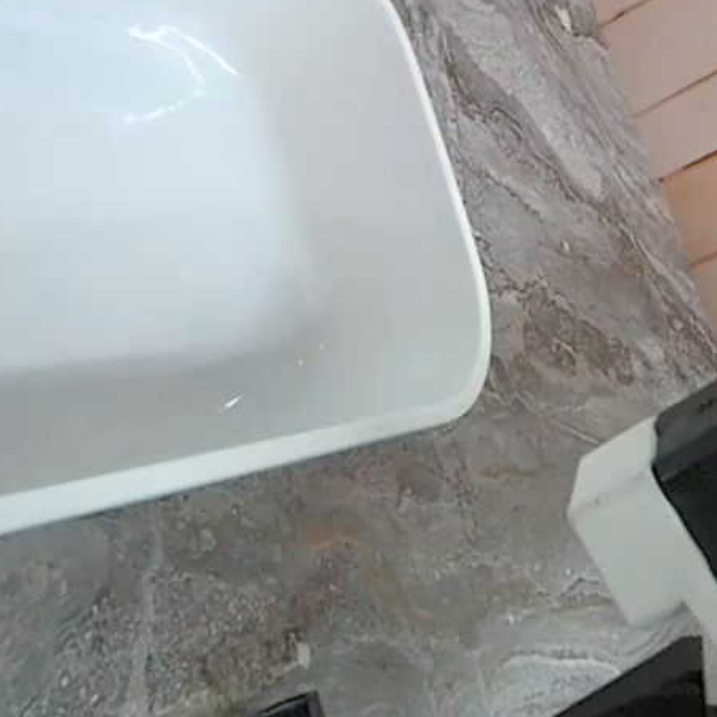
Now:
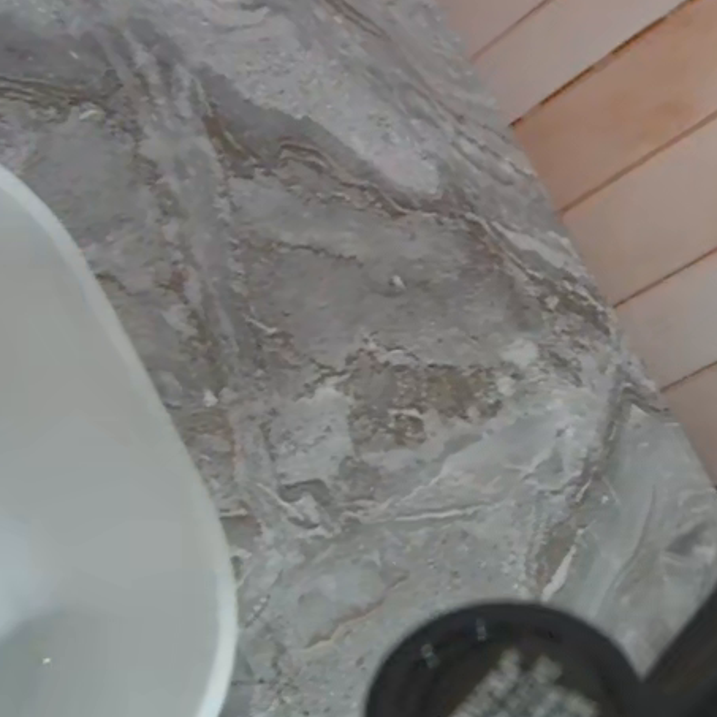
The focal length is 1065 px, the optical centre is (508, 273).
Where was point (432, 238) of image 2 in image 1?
[594, 229]
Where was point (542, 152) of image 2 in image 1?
[679, 208]
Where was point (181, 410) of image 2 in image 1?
hidden
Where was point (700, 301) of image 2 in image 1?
out of view
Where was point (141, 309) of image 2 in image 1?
hidden
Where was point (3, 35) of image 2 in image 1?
out of view
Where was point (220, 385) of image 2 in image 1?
hidden
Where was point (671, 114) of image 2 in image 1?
out of view
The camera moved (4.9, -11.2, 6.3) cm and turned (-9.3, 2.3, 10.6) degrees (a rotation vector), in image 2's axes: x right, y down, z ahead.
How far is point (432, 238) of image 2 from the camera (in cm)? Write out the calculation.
Same point in image 1: (594, 229)
Lens distortion: small
Corrected for the turn = (594, 229) rotated by (9.3, -2.3, -10.6) degrees = (527, 43)
Parallax in y = 43 - 238 = -195 px
Pixels from centre = 43 - 273 = -230 px
Depth = (focal length * move down - pixels from centre * move ahead) / parallax = (1065 * (-11.2) - (-230) * 6.3) / (-195) = (-11928 - (-1449)) / (-195) = -10479 / (-195) = 53.7 cm
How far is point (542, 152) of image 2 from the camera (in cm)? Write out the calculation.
Same point in image 1: (679, 208)
Lens distortion: small, but non-square pixels can throw off triangulation
Depth ≈ 69.4 cm
